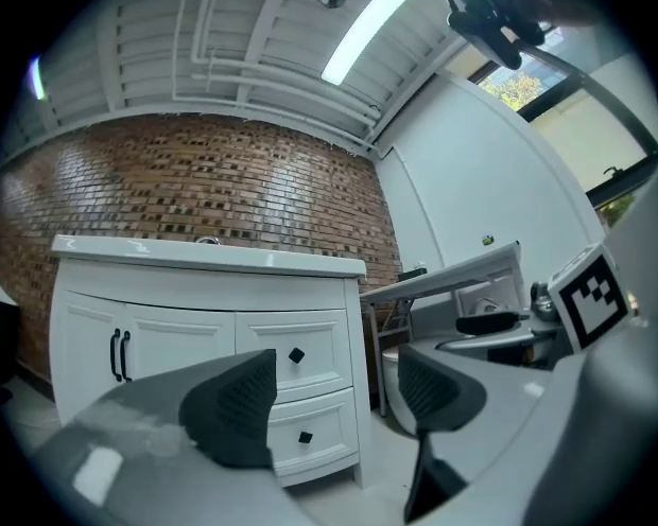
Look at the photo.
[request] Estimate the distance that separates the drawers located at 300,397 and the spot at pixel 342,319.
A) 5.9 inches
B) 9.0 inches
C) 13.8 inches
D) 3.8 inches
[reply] B
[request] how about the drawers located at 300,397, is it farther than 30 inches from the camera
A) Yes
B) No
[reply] B
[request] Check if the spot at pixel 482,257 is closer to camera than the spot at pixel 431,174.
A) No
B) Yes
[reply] B
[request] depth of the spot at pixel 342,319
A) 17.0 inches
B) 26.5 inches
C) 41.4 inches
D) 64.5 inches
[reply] A
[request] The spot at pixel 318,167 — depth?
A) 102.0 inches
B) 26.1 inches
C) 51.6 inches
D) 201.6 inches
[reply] C
